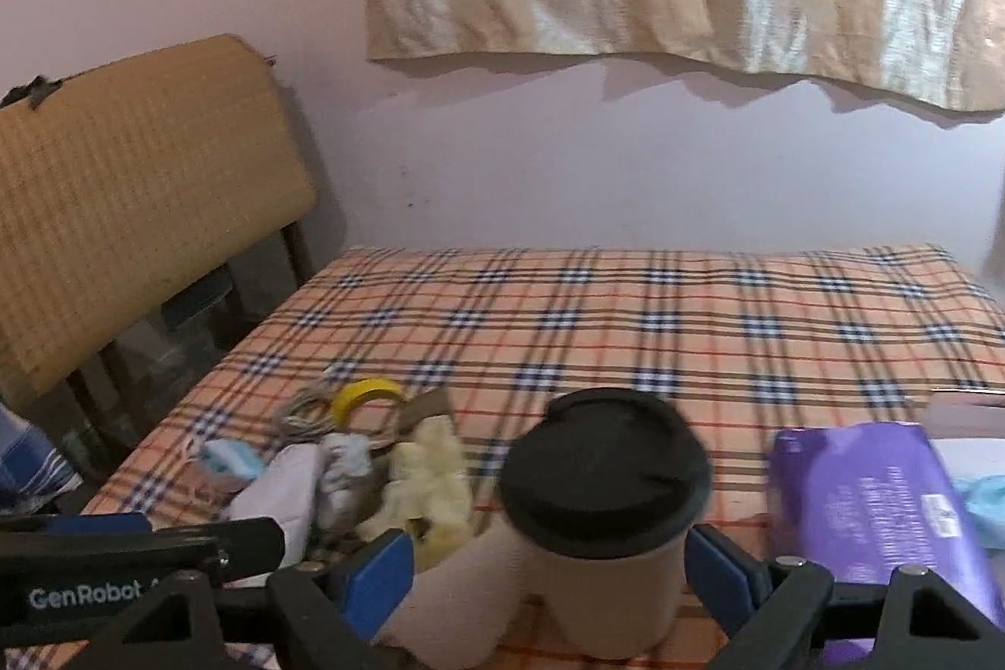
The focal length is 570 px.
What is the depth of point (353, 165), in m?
1.17
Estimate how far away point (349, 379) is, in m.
0.51
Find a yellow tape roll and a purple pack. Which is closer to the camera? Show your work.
Yellow tape roll: pixel (362, 391), depth ~ 39.0 cm
Purple pack: pixel (863, 500), depth ~ 23.7 cm
Compare the depths: 23.7 < 39.0
Closer: purple pack
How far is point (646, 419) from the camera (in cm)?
23.1
